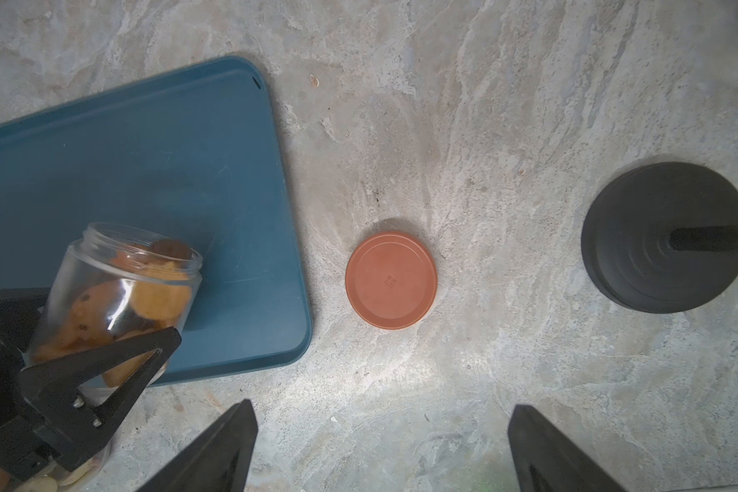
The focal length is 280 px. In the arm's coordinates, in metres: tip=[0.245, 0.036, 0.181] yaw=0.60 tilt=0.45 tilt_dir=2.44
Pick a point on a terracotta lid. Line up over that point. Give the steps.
Terracotta lid: at (391, 275)
Going straight down, the gripper lands at: (404, 312)
Error right in the image ≈ -0.011 m
Error up in the image ≈ 0.030 m
Image right, in the arm's axes = (cos(yaw), sin(yaw)) = (cos(0.60), sin(0.60)) = (0.825, 0.565)
Image up, in the arm's axes = (-sin(yaw), cos(yaw)) = (-0.565, 0.825)
Move = error right × image right + error up × image up = -0.011 × (0.825, 0.565) + 0.030 × (-0.565, 0.825) = (-0.026, 0.019) m
Goal = tip + move = (0.245, 0.036) + (-0.026, 0.019) = (0.219, 0.055) m
Length of the move = √((-0.026)² + 0.019²) = 0.032 m
Lined up already (within 0.02 m)? 0.032 ≥ 0.02, so no
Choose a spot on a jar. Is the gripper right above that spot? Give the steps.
Jar: at (127, 280)
Going straight down, the gripper lands at: (404, 312)
Error right in the image ≈ -0.196 m
Error up in the image ≈ 0.029 m
Image right, in the arm's axes = (cos(yaw), sin(yaw)) = (cos(0.60), sin(0.60)) = (0.825, 0.565)
Image up, in the arm's axes = (-sin(yaw), cos(yaw)) = (-0.565, 0.825)
Move = error right × image right + error up × image up = -0.196 × (0.825, 0.565) + 0.029 × (-0.565, 0.825) = (-0.178, -0.087) m
Goal = tip + move = (0.245, 0.036) + (-0.178, -0.087) = (0.067, -0.051) m
Length of the move = √((-0.178)² + (-0.087)²) = 0.198 m
Lined up (within 0.02 m)? 0.198 ≥ 0.02, so no
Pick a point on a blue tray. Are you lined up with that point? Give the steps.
Blue tray: at (158, 155)
Going straight down, the gripper lands at: (404, 312)
Error right in the image ≈ -0.244 m
Error up in the image ≈ 0.136 m
Image right, in the arm's axes = (cos(yaw), sin(yaw)) = (cos(0.60), sin(0.60)) = (0.825, 0.565)
Image up, in the arm's axes = (-sin(yaw), cos(yaw)) = (-0.565, 0.825)
Move = error right × image right + error up × image up = -0.244 × (0.825, 0.565) + 0.136 × (-0.565, 0.825) = (-0.278, -0.026) m
Goal = tip + move = (0.245, 0.036) + (-0.278, -0.026) = (-0.033, 0.010) m
Length of the move = √((-0.278)² + (-0.026)²) = 0.279 m
Lined up (within 0.02 m)? 0.279 ≥ 0.02, so no
